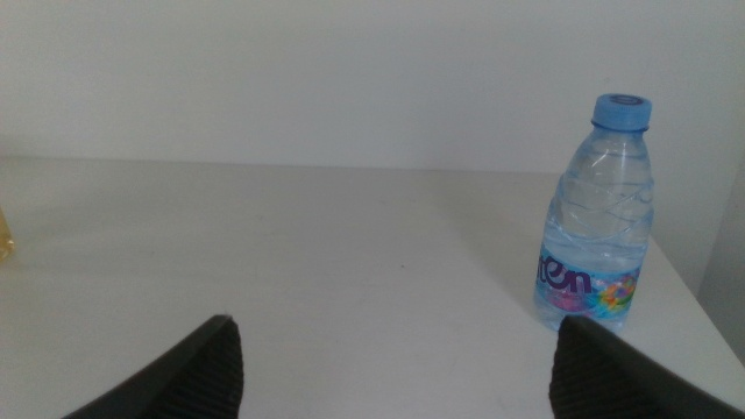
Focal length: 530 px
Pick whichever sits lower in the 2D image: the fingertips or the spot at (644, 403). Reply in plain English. The spot at (644, 403) is lower in the 2D image.
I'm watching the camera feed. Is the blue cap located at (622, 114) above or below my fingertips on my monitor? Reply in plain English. The blue cap located at (622, 114) appears above the fingertips in the 2D image.
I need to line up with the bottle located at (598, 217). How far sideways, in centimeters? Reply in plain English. Compared with the fingertips, the bottle located at (598, 217) sits off to the side by 13.2 cm right.
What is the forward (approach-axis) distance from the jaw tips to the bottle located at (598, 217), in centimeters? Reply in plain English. In the gripper's forward direction, the gap from the tips to the bottle located at (598, 217) measures 20.4 cm.
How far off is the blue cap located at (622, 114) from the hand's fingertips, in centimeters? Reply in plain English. The blue cap located at (622, 114) sits 24.6 cm from the gripper's fingertips.
